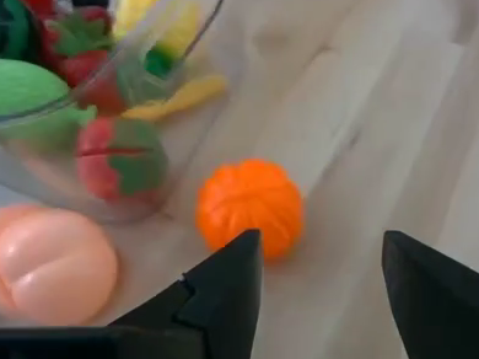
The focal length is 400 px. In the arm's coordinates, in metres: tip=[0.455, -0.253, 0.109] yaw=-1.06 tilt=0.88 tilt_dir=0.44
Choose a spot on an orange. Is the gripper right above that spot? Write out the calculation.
Orange: pixel (248, 208)
Spot straight below the gripper: (290, 317)
Gap right in the picture: about -0.023 m
Gap up in the picture: about 0.039 m
Picture right, in the arm's axes = (cos(yaw), sin(yaw)) = (cos(-1.06), sin(-1.06)) = (0.489, -0.872)
Picture up, in the arm's axes = (-sin(yaw), cos(yaw)) = (0.872, 0.489)
Move = gap right * picture right + gap up * picture up = -0.023 * (0.489, -0.872) + 0.039 * (0.872, 0.489) = (0.023, 0.039) m
New position = tip + move = (0.455, -0.253) + (0.023, 0.039) = (0.478, -0.214) m
Length of the move = sqrt(0.023^2 + 0.039^2) = 0.045 m
Lined up (within 0.02 m)? 0.045 >= 0.02, so no
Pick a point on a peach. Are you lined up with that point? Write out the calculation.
Peach: pixel (42, 263)
Spot straight below the gripper: (290, 317)
Gap right in the picture: about -0.106 m
Gap up in the picture: about 0.012 m
Picture right, in the arm's axes = (cos(yaw), sin(yaw)) = (cos(-1.06), sin(-1.06)) = (0.489, -0.872)
Picture up, in the arm's axes = (-sin(yaw), cos(yaw)) = (0.872, 0.489)
Move = gap right * picture right + gap up * picture up = -0.106 * (0.489, -0.872) + 0.012 * (0.872, 0.489) = (-0.041, 0.098) m
New position = tip + move = (0.455, -0.253) + (-0.041, 0.098) = (0.414, -0.155) m
Length of the move = sqrt((-0.041)^2 + 0.098^2) = 0.106 m
Lined up (within 0.02 m)? 0.106 >= 0.02, so no
